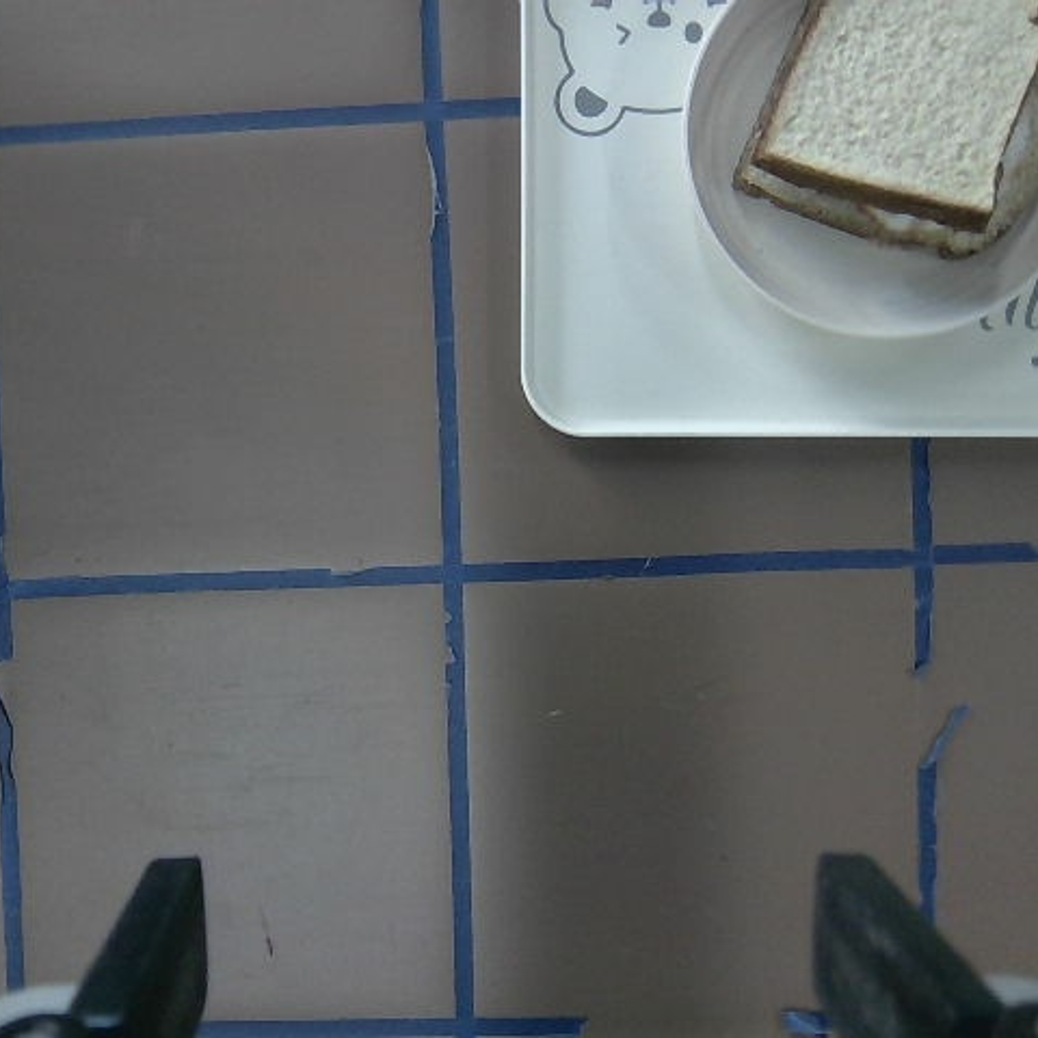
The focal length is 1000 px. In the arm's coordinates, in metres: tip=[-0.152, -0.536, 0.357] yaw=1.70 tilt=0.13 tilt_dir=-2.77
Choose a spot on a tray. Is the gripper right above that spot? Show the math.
Tray: pixel (649, 340)
Spot straight below the gripper: (477, 644)
Error right in the image ≈ 0.092 m
Error up in the image ≈ 0.154 m
Image right, in the arm's axes = (cos(yaw), sin(yaw)) = (cos(1.70), sin(1.70)) = (-0.129, 0.992)
Image up, in the arm's axes = (-sin(yaw), cos(yaw)) = (-0.992, -0.129)
Move = error right * image right + error up * image up = 0.092 * (-0.129, 0.992) + 0.154 * (-0.992, -0.129) = (-0.165, 0.071) m
Goal = tip + move = (-0.152, -0.536) + (-0.165, 0.071) = (-0.317, -0.465) m
Length of the move = sqrt((-0.165)^2 + 0.071^2) = 0.180 m
Lined up (within 0.02 m)? 0.180 >= 0.02, so no
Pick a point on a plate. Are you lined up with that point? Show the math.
Plate: pixel (842, 282)
Spot straight below the gripper: (477, 644)
Error right in the image ≈ 0.190 m
Error up in the image ≈ 0.182 m
Image right, in the arm's axes = (cos(yaw), sin(yaw)) = (cos(1.70), sin(1.70)) = (-0.129, 0.992)
Image up, in the arm's axes = (-sin(yaw), cos(yaw)) = (-0.992, -0.129)
Move = error right * image right + error up * image up = 0.190 * (-0.129, 0.992) + 0.182 * (-0.992, -0.129) = (-0.205, 0.165) m
Goal = tip + move = (-0.152, -0.536) + (-0.205, 0.165) = (-0.357, -0.371) m
Length of the move = sqrt((-0.205)^2 + 0.165^2) = 0.263 m
Lined up (within 0.02 m)? 0.263 >= 0.02, so no
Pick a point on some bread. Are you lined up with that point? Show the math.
Bread: pixel (905, 124)
Spot straight below the gripper: (477, 644)
Error right in the image ≈ 0.205 m
Error up in the image ≈ 0.244 m
Image right, in the arm's axes = (cos(yaw), sin(yaw)) = (cos(1.70), sin(1.70)) = (-0.129, 0.992)
Image up, in the arm's axes = (-sin(yaw), cos(yaw)) = (-0.992, -0.129)
Move = error right * image right + error up * image up = 0.205 * (-0.129, 0.992) + 0.244 * (-0.992, -0.129) = (-0.268, 0.172) m
Goal = tip + move = (-0.152, -0.536) + (-0.268, 0.172) = (-0.420, -0.364) m
Length of the move = sqrt((-0.268)^2 + 0.172^2) = 0.318 m
Lined up (within 0.02 m)? 0.318 >= 0.02, so no
